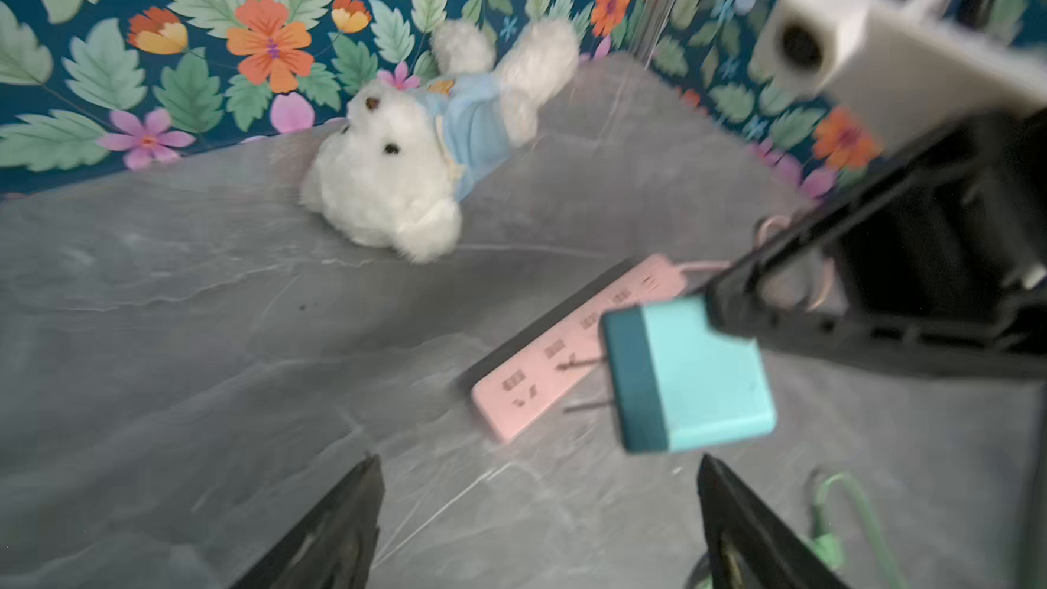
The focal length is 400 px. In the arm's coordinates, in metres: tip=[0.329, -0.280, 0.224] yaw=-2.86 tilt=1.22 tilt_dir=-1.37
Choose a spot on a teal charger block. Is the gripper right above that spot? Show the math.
Teal charger block: at (687, 375)
Where the gripper would land: (472, 578)
Offset right in the image ≈ 0.043 m
Offset up in the image ≈ 0.028 m
Image right, in the arm's axes = (cos(yaw), sin(yaw)) = (cos(-2.86), sin(-2.86)) = (-0.961, -0.278)
Image up, in the arm's axes = (-sin(yaw), cos(yaw)) = (0.278, -0.961)
Move = offset right × image right + offset up × image up = 0.043 × (-0.961, -0.278) + 0.028 × (0.278, -0.961) = (-0.034, -0.039) m
Goal = tip + move = (0.329, -0.280) + (-0.034, -0.039) = (0.295, -0.319) m
Distance to move = √((-0.034)² + (-0.039)²) = 0.052 m
Lined up (within 0.02 m)? 0.052 ≥ 0.02, so no
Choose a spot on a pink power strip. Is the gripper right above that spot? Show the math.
Pink power strip: at (526, 385)
Where the gripper would land: (472, 578)
Offset right in the image ≈ 0.024 m
Offset up in the image ≈ 0.108 m
Image right, in the arm's axes = (cos(yaw), sin(yaw)) = (cos(-2.86), sin(-2.86)) = (-0.961, -0.278)
Image up, in the arm's axes = (-sin(yaw), cos(yaw)) = (0.278, -0.961)
Move = offset right × image right + offset up × image up = 0.024 × (-0.961, -0.278) + 0.108 × (0.278, -0.961) = (0.007, -0.110) m
Goal = tip + move = (0.329, -0.280) + (0.007, -0.110) = (0.336, -0.390) m
Distance to move = √(0.007² + (-0.110)²) = 0.110 m
Lined up (within 0.02 m)? 0.110 ≥ 0.02, so no
